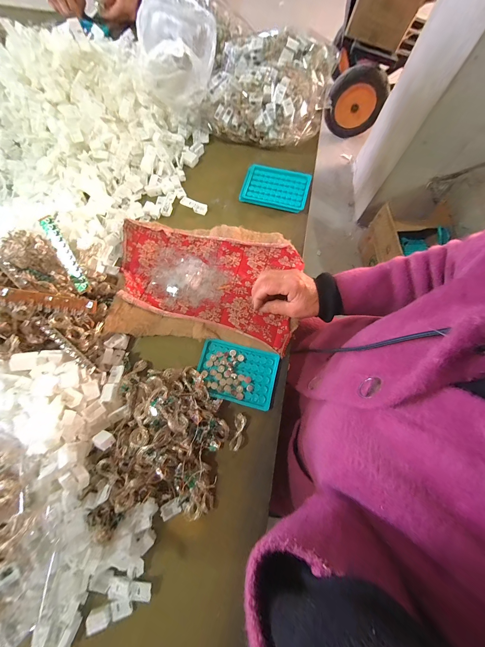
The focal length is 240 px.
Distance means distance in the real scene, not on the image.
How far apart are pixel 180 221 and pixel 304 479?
0.53 meters

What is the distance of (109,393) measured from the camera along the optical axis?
1.126ft

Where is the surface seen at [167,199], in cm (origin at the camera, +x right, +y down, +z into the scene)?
(-15.9, -26.3, 50.0)

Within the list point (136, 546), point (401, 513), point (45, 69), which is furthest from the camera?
point (45, 69)

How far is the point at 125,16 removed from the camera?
2.156 feet

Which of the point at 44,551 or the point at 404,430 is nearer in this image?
the point at 404,430

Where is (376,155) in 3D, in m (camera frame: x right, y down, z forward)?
(0.604, -0.755, 1.058)

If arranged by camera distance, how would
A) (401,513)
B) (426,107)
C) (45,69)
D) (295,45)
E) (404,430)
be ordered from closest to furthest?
(401,513)
(404,430)
(45,69)
(295,45)
(426,107)

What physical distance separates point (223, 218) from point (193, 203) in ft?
0.23

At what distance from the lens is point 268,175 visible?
507 millimetres

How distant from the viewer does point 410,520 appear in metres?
0.17

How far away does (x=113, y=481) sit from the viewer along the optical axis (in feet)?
0.98

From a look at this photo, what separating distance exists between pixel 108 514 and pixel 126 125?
26.85 inches

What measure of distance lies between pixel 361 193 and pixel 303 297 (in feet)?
3.85

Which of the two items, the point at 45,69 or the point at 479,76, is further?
the point at 479,76

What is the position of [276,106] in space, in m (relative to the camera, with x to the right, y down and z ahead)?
(0.069, -0.441, 0.478)

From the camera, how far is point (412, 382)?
200 millimetres

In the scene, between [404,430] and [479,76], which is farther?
[479,76]

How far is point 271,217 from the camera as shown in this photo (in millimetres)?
498

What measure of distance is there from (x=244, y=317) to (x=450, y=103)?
108.5 centimetres

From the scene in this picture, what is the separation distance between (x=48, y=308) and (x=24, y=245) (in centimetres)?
11.8

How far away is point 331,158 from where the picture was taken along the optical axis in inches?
56.33

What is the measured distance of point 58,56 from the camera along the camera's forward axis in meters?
0.43
